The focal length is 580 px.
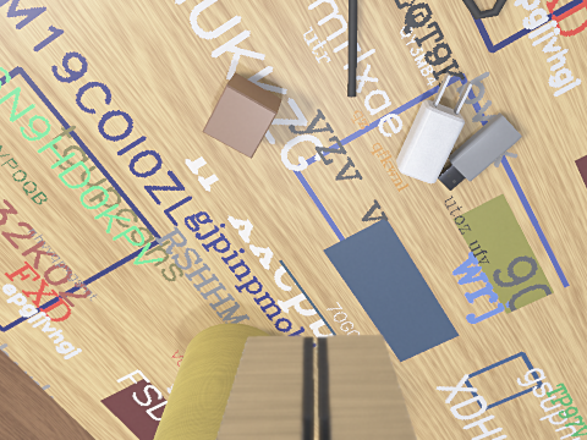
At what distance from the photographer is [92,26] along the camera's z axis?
32.1 cm

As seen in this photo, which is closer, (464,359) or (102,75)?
(102,75)

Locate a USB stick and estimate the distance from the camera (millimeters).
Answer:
(479, 152), 327 millimeters

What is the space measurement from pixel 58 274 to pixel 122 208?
7.0 cm

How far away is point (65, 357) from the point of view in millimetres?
425

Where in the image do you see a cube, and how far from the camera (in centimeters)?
[242, 115], 30.6 centimeters

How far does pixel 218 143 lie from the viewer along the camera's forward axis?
0.35 m

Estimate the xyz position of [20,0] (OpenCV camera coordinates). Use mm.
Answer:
(-144, -116, 318)

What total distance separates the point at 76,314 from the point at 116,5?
0.682ft

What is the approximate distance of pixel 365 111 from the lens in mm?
331

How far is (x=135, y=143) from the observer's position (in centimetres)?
34.9

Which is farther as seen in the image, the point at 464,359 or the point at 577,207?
the point at 464,359

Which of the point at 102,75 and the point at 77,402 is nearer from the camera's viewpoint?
the point at 102,75

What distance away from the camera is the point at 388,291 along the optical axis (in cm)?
38.3

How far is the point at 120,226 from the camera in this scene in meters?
0.38

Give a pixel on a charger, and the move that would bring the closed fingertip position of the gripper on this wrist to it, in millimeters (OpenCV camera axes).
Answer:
(432, 137), offset (72, -69, 215)

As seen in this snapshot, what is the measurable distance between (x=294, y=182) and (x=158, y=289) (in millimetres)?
120

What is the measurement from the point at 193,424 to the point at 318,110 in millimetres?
187

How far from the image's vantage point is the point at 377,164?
344 mm

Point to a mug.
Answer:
[204,383]

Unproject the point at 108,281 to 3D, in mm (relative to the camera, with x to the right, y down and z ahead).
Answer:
(-122, 41, 394)
